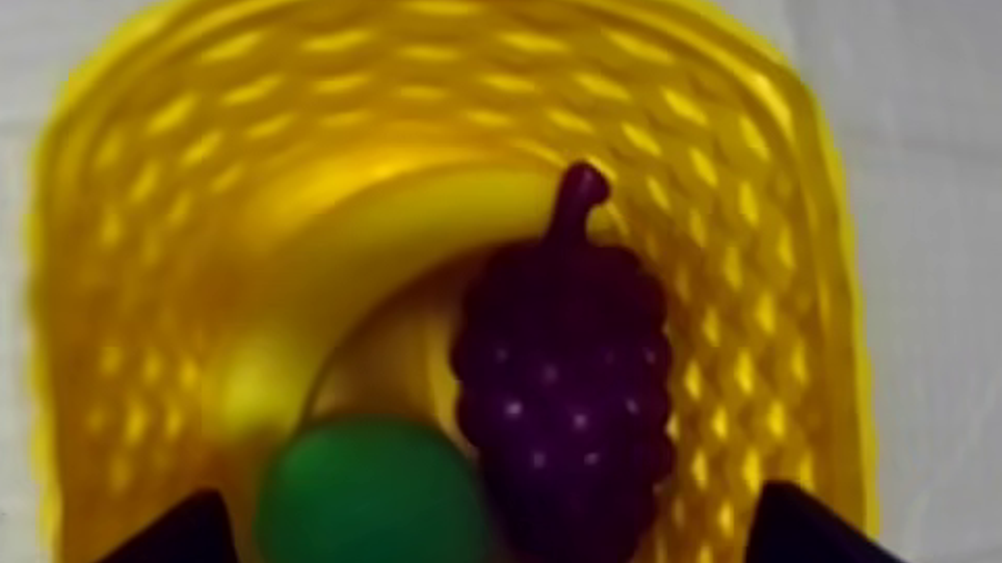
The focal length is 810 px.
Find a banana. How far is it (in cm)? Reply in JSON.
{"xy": [454, 208], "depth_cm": 22.7}
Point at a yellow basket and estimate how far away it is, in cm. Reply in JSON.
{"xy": [526, 55], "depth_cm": 20.2}
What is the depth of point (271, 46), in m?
0.174
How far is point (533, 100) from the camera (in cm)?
22.3
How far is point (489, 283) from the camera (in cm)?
22.4
